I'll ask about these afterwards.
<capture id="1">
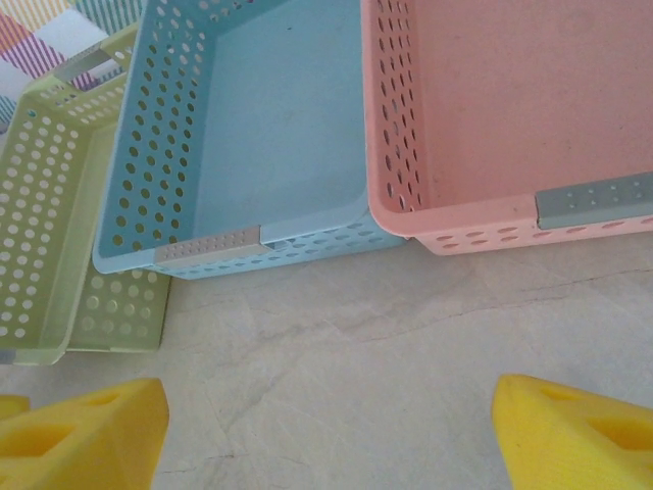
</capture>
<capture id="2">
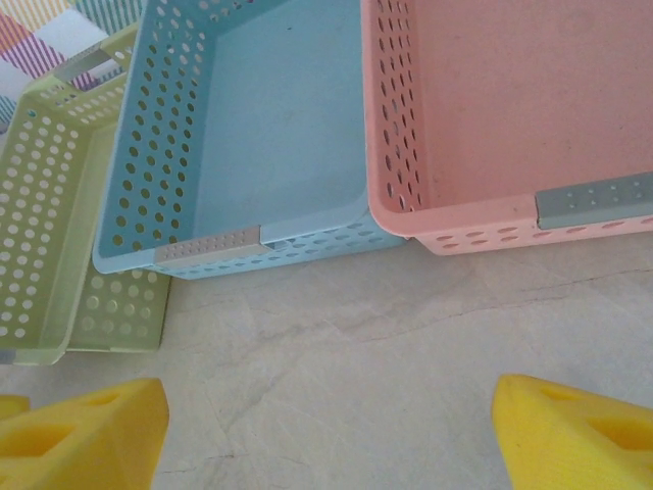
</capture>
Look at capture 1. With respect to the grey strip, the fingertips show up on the left side of the frame.
